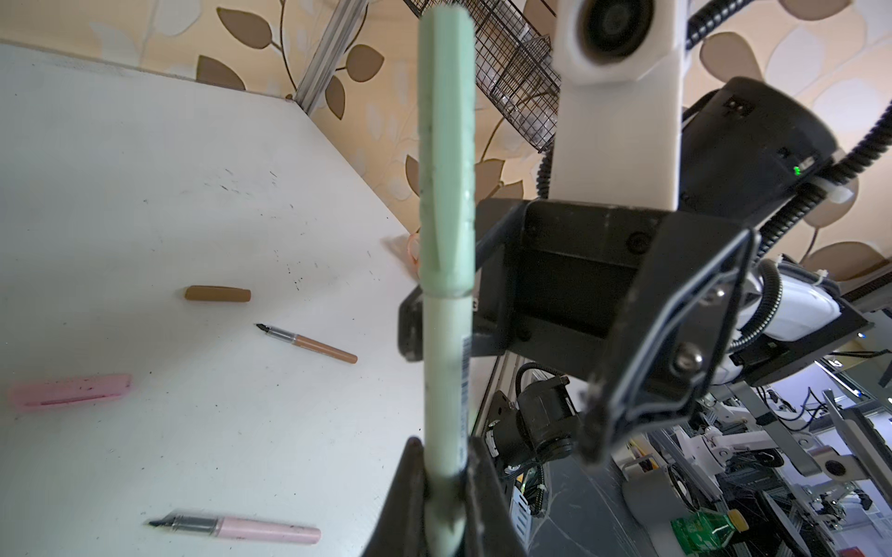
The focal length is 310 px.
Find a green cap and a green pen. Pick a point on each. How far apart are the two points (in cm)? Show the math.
Green cap: at (445, 159), depth: about 5.9 cm
Green pen: at (446, 385), depth: about 6.9 cm
Difference across the image: about 4.4 cm
Depth difference = 6.9 - 5.9 = 1.0 cm
Distance = sqrt(difference across the image^2 + depth difference^2) = sqrt(4.4^2 + 1.0^2) = 4.5 cm
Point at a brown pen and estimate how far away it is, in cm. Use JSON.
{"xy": [309, 344], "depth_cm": 36.9}
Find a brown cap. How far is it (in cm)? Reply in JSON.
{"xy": [219, 294], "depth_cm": 33.1}
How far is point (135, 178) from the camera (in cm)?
35.4
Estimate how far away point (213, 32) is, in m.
0.52
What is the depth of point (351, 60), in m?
0.71
